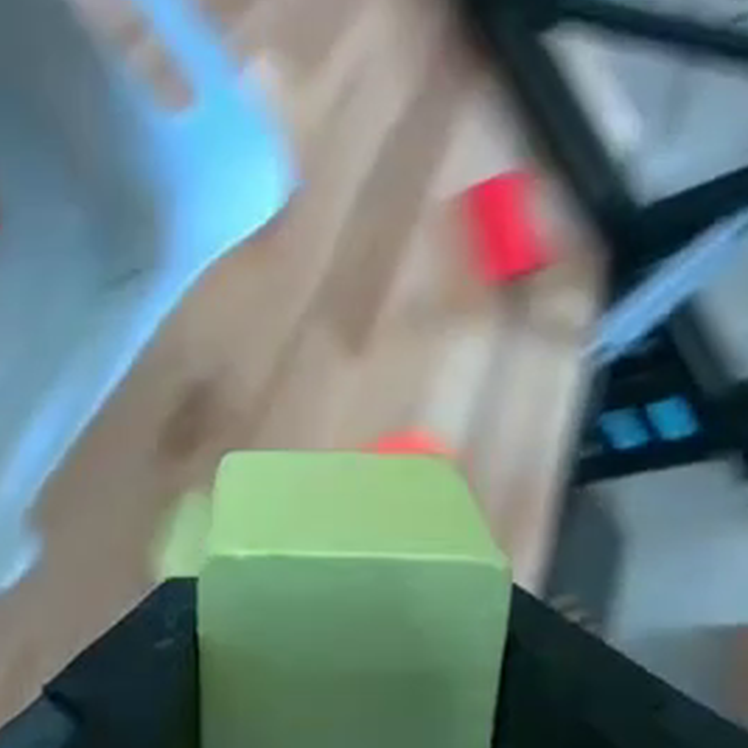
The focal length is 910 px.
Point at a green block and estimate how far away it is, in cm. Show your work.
Pixel: (354, 623)
Endpoints: (200, 634), (505, 634)
Apparent span = 505 - 200 = 305 px
Actual span ~ 2.9 cm
Depth = focal length * actual span / apparent span = 910 * 2.9 / 305 = 8.7 cm
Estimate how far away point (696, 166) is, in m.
0.703
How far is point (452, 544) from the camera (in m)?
0.088
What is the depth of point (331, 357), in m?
0.433
